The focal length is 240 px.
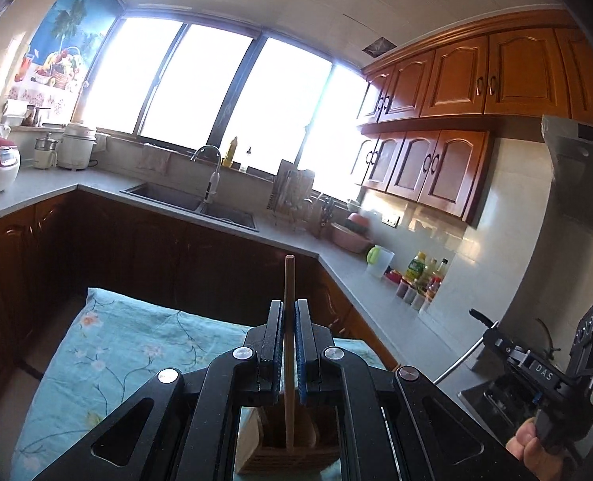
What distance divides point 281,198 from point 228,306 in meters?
0.706

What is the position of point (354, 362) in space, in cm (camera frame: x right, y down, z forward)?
(2.0, 4.0, 7.2)

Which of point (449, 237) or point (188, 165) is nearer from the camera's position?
point (449, 237)

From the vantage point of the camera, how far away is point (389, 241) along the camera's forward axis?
5.102 feet

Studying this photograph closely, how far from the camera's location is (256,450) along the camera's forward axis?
196 millimetres

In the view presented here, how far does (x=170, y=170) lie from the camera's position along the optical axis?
1.326 metres

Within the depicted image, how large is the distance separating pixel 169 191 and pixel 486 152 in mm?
1666

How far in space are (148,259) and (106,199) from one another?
390mm

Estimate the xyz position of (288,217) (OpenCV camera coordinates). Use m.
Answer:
(-0.050, -0.145, 1.539)

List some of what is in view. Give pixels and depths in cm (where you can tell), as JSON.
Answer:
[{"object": "wooden utensil holder", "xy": [290, 457]}, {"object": "wooden chopstick", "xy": [289, 285]}, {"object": "teal floral cloth", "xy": [120, 348], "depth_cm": 34.0}]

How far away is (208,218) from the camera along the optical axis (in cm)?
117.1

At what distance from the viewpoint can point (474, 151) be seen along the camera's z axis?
0.757 metres

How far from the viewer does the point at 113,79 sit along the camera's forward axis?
1.015m

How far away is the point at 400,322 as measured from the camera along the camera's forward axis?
32.38 inches

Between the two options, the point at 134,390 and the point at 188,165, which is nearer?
the point at 134,390

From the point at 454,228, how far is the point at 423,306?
17.72 inches

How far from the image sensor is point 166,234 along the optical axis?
42.43 inches
